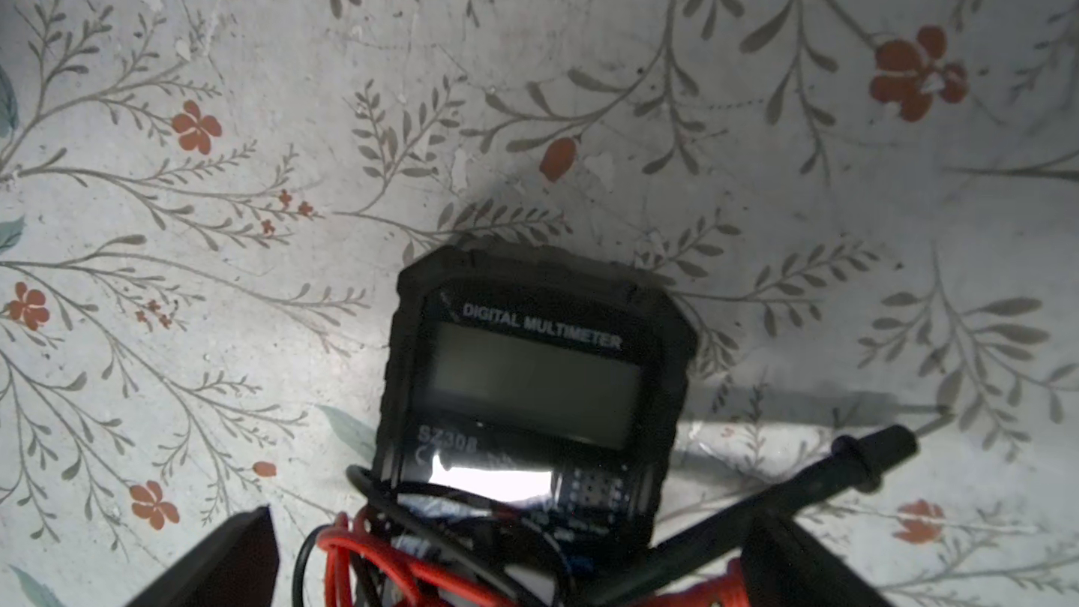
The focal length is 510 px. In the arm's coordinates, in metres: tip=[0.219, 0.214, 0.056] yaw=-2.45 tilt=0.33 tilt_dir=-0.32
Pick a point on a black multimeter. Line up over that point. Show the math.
Black multimeter: at (543, 347)
Where the gripper would land: (535, 475)
Offset right in the picture ≈ 0.002 m
Offset up in the picture ≈ 0.027 m
Picture right, in the arm's axes = (cos(yaw), sin(yaw)) = (cos(-2.45), sin(-2.45)) = (-0.770, -0.638)
Picture up, in the arm's axes = (-sin(yaw), cos(yaw)) = (0.638, -0.770)
Move = offset right × picture right + offset up × picture up = 0.002 × (-0.770, -0.638) + 0.027 × (0.638, -0.770) = (0.016, -0.022) m
New position = tip + move = (0.219, 0.214) + (0.016, -0.022) = (0.235, 0.192) m
Distance to move = √(0.016² + (-0.022)²) = 0.027 m
Lined up already (within 0.02 m)? 0.027 ≥ 0.02, so no
